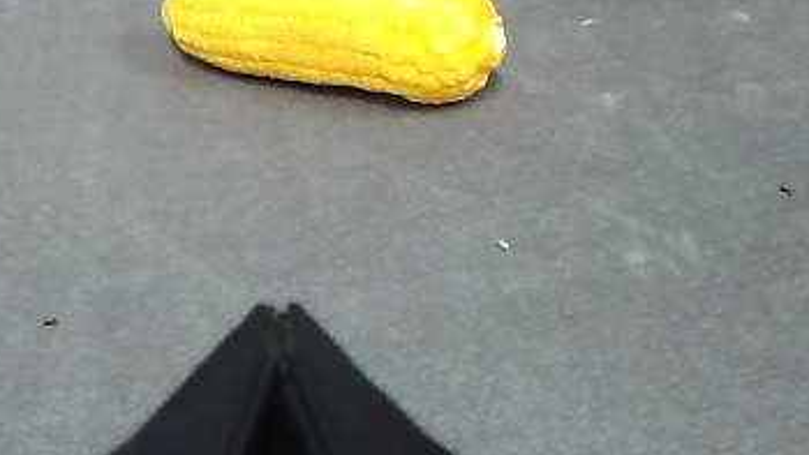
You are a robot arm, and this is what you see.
Query: Is the yellow ridged corn cob seen at (410, 33) beyond where the jaws end up after a 420 mm advance along their pointing direction? Write 1 for yes and 0 for no.
Result: 0
Query: Looking at the image, how far left or right of the fingertips is the yellow ridged corn cob seen at (410, 33) in millimetres? Digits only. Use signs: + is right.
Result: 43
